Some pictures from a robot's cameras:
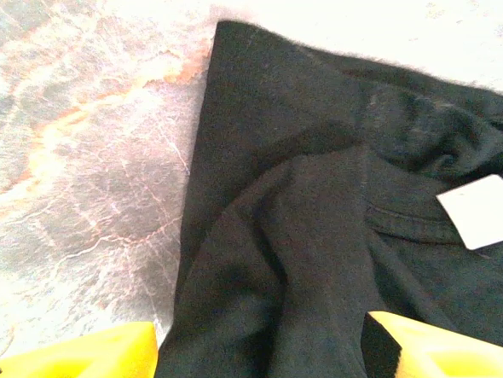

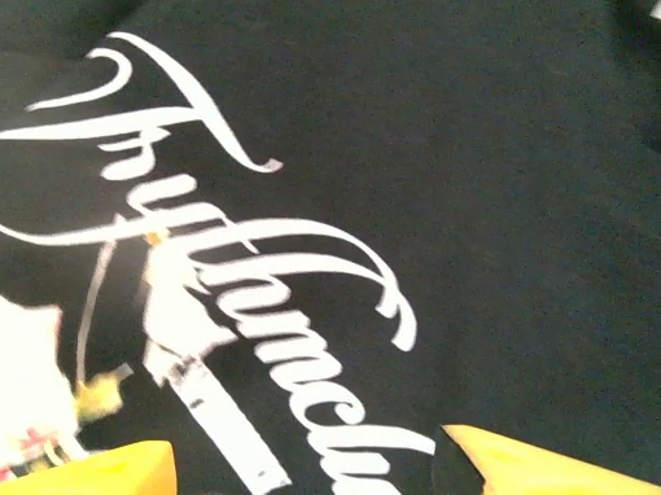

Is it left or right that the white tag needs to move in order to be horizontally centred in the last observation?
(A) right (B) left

A

